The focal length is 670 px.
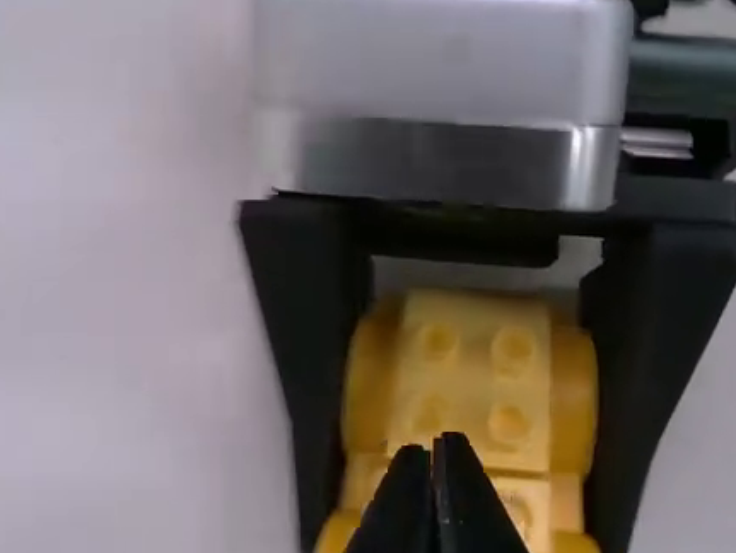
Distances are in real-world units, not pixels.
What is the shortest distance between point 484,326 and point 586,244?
0.245 feet

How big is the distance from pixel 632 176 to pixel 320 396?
77mm

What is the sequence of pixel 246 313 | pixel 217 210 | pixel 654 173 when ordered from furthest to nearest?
pixel 217 210
pixel 246 313
pixel 654 173

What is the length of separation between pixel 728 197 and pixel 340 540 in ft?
0.330

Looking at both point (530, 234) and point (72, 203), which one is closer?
point (530, 234)

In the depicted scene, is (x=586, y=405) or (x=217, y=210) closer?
(x=586, y=405)

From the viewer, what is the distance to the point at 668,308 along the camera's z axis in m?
0.122

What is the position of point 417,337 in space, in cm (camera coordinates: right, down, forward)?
(1.1, 1.3, 14.7)

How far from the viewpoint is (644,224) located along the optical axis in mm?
123

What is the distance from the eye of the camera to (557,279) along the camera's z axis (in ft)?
0.653

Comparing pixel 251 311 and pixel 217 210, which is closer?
pixel 251 311

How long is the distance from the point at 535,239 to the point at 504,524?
11.5 centimetres

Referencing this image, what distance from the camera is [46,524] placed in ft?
0.567

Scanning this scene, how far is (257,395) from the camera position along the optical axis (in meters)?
0.187

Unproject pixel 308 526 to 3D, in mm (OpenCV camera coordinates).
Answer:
(-12, 53, 147)

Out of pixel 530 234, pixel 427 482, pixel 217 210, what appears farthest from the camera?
pixel 217 210

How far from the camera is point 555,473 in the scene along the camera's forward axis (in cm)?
14.0

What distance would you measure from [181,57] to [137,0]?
48 mm

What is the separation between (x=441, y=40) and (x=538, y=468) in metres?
0.084

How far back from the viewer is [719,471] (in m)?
0.165

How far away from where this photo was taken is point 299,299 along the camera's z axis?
5.30 inches

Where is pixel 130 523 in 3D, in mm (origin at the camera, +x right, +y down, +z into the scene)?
(-57, 60, 171)

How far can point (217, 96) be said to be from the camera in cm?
25.5
